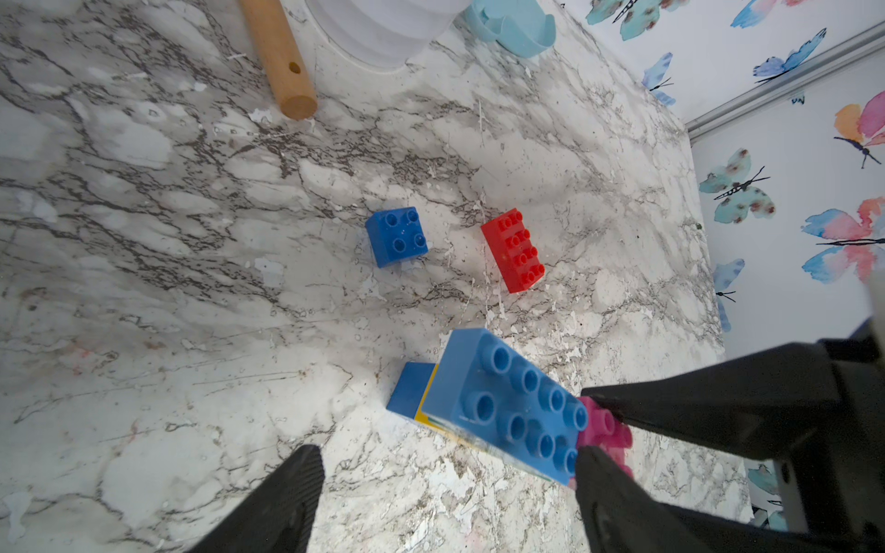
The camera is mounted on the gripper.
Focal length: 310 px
Figure out whether the wooden handle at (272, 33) lies left or right of the hand.
Answer:
Left.
What forward advance puts the fingertips level with the wooden handle in centimetres?
Answer:
Roughly 15.5 cm.
The wooden handle relative to the end effector axis, up/down, as seen from the wrist camera in centimetres?
Answer:
Up 12.7 cm.
